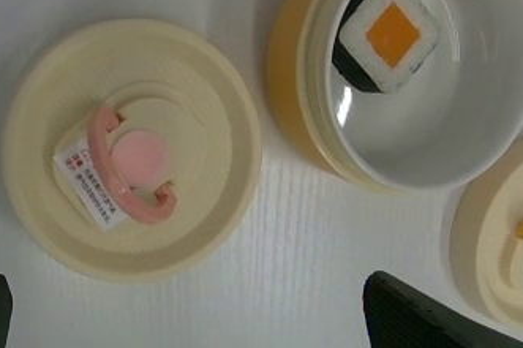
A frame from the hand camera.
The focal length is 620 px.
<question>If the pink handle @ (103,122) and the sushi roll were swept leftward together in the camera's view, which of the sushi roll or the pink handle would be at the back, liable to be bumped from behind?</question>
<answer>the sushi roll</answer>
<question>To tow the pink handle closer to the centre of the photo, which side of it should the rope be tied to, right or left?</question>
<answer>right</answer>
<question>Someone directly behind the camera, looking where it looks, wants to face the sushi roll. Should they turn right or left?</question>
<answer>right</answer>
